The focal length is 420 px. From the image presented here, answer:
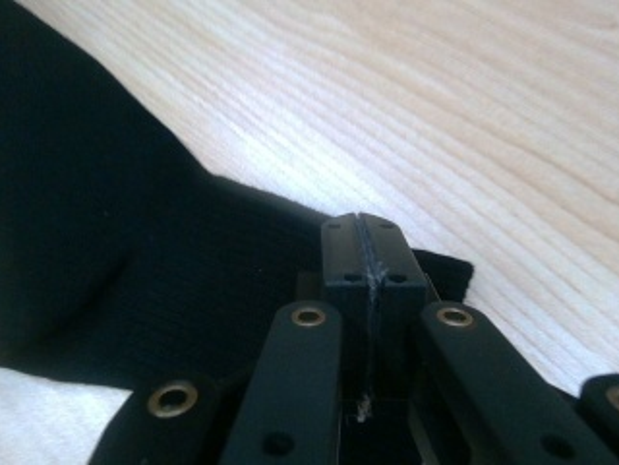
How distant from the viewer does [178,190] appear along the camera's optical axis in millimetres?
155

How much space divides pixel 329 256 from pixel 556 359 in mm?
94

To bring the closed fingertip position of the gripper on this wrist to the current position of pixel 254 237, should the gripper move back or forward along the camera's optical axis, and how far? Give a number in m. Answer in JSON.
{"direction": "forward", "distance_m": 0.026}

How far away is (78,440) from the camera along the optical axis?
4.81 inches

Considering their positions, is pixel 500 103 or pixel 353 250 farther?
pixel 500 103

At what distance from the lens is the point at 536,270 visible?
0.147 meters

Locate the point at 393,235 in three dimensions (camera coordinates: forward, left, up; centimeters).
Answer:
(10.0, -2.0, -0.1)

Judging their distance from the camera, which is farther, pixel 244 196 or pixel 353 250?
pixel 244 196

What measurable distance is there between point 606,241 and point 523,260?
34 mm

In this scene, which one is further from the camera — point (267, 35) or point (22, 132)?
point (267, 35)

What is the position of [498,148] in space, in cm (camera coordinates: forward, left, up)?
(17.1, -7.7, 3.5)

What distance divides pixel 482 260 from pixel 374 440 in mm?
83

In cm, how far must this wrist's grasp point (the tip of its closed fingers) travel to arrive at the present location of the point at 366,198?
5.3

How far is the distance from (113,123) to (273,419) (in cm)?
15.6

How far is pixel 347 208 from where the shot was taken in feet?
0.520

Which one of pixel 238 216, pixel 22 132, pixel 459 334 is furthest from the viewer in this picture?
pixel 22 132

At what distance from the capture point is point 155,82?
186mm

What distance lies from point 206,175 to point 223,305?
0.061 metres

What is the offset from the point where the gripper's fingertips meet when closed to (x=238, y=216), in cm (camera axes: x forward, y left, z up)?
(3.2, 3.4, 1.2)

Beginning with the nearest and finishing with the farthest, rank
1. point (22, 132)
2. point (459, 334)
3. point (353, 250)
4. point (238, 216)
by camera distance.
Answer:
point (459, 334) → point (353, 250) → point (238, 216) → point (22, 132)

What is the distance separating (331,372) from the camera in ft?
0.197

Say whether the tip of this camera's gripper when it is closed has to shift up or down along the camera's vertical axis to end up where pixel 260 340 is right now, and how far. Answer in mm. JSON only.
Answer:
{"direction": "down", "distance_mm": 23}

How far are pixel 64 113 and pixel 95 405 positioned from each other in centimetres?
11.9

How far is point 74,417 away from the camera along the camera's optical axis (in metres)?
0.125

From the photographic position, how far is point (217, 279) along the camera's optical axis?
12.8 cm

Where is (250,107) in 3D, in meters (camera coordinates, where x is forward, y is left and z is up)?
(0.180, 0.025, 0.053)

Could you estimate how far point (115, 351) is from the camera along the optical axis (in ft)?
0.360
